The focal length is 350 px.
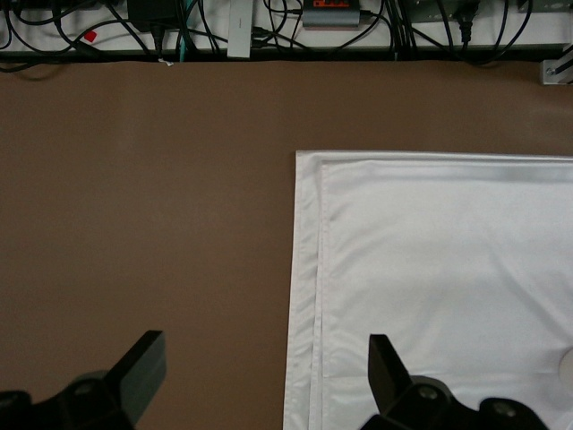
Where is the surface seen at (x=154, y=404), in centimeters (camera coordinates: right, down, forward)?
(-22.4, 30.9, 57.2)

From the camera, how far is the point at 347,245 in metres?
0.568

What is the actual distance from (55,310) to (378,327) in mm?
541

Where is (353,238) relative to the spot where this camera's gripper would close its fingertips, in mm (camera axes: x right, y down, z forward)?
(115, -30, 404)

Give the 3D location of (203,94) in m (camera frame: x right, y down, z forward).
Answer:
(-0.146, -0.212, 0.588)

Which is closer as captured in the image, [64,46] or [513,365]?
[513,365]

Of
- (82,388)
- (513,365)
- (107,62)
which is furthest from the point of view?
(107,62)

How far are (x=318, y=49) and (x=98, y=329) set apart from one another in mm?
602

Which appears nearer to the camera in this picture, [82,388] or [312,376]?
[82,388]

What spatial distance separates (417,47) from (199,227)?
47.7 centimetres

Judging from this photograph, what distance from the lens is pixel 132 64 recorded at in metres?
0.595

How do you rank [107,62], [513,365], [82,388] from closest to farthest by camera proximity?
1. [82,388]
2. [513,365]
3. [107,62]

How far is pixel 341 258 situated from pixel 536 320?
330mm

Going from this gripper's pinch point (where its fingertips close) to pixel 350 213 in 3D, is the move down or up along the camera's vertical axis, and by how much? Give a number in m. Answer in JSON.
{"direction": "up", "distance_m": 0.071}

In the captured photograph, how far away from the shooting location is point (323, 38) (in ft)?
1.934

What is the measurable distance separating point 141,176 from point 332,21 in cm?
41.2

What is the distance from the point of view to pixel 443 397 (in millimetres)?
104

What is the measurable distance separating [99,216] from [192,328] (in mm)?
247

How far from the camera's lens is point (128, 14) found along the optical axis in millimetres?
579

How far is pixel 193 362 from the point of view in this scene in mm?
573

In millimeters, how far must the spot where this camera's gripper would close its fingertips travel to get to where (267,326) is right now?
423

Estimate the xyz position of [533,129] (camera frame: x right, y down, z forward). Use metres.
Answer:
(0.401, -0.147, 0.565)

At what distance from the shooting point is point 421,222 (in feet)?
1.856

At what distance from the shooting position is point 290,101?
582 millimetres

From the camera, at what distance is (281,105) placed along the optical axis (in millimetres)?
582

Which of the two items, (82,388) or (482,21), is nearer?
(82,388)

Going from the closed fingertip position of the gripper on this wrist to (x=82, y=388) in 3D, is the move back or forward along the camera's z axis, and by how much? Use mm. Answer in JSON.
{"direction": "back", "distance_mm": 60}
